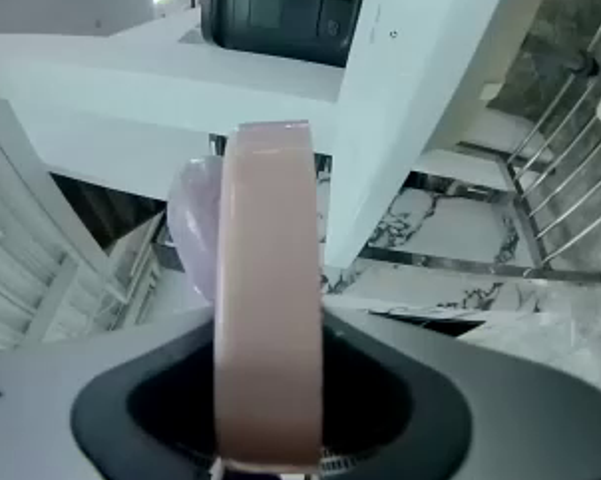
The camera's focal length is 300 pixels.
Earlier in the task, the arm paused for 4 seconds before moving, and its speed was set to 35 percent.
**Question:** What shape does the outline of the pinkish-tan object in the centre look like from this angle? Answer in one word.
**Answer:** Rectangle

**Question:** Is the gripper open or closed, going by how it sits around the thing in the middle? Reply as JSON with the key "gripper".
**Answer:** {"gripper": "open"}

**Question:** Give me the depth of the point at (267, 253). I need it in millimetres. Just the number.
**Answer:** 88

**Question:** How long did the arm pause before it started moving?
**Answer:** The arm paused for 4 seconds.

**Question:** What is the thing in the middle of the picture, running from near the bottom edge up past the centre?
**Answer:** It is a wide, pinkish-tan strip that looks like a roll of tape seen edge-on.

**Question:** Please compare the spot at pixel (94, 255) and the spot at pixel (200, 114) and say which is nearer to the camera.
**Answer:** spot at pixel (200, 114)

